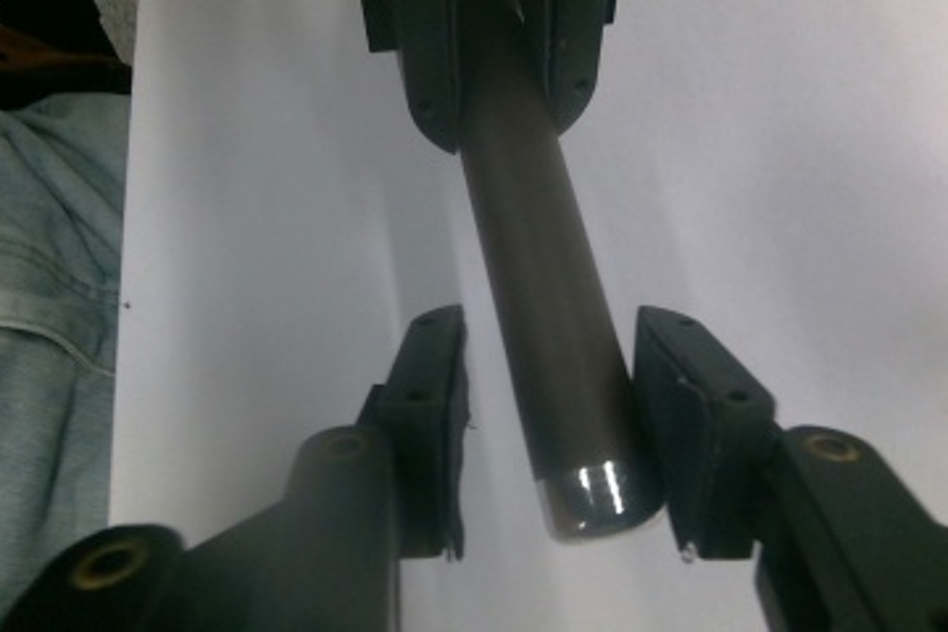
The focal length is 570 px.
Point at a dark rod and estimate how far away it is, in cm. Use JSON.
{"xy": [591, 459], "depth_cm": 8.9}
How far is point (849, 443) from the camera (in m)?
0.067
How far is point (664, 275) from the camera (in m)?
0.185
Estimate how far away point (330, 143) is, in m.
0.187
